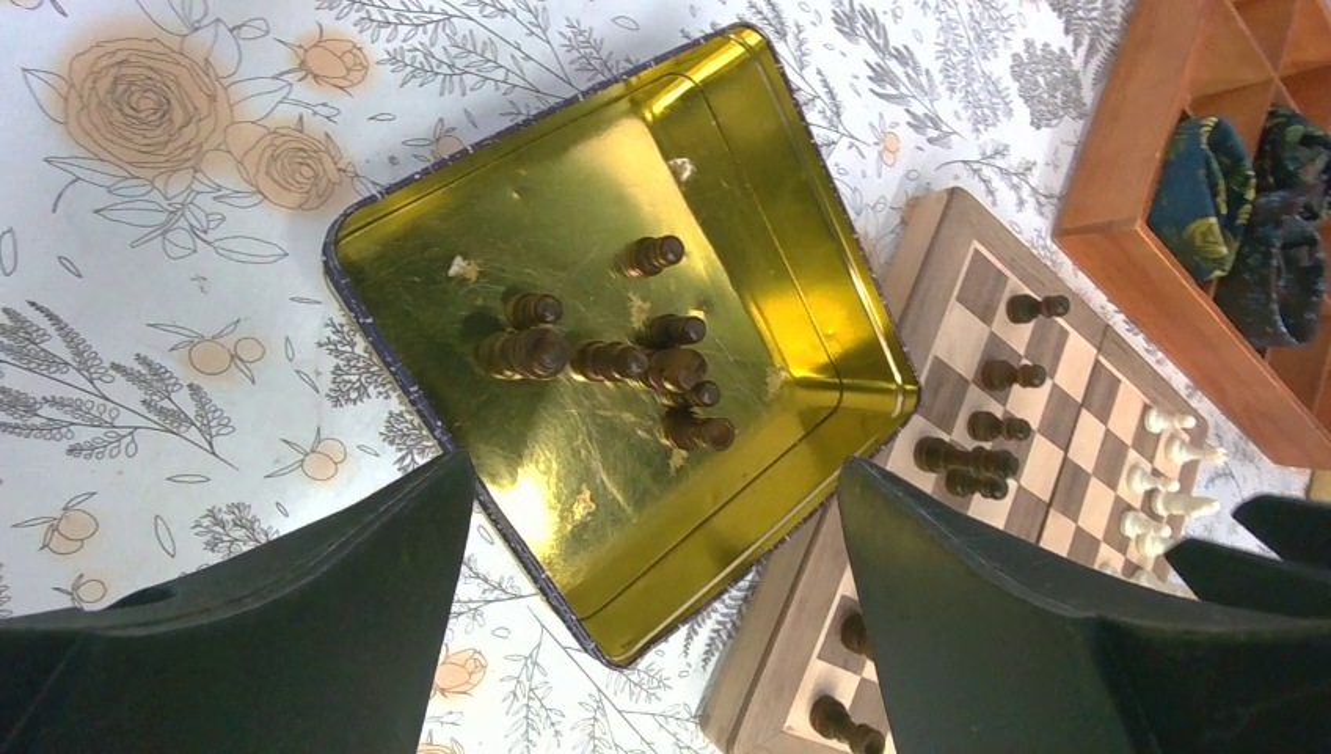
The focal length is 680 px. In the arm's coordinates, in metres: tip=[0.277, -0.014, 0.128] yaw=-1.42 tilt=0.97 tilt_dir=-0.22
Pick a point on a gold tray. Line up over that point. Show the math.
Gold tray: pixel (473, 267)
Spot straight below the gripper: (517, 435)
Gap right in the image ≈ -0.018 m
Gap up in the image ≈ 0.060 m
Image right, in the arm's axes = (cos(yaw), sin(yaw)) = (cos(-1.42), sin(-1.42)) = (0.150, -0.989)
Image up, in the arm's axes = (-sin(yaw), cos(yaw)) = (0.989, 0.150)
Move = gap right × image right + gap up × image up = -0.018 × (0.150, -0.989) + 0.060 × (0.989, 0.150) = (0.057, 0.027) m
New position = tip + move = (0.277, -0.014) + (0.057, 0.027) = (0.334, 0.013) m
Length of the move = √(0.057² + 0.027²) = 0.063 m
Lined up before the move (within 0.02 m)? 0.063 ≥ 0.02, so no
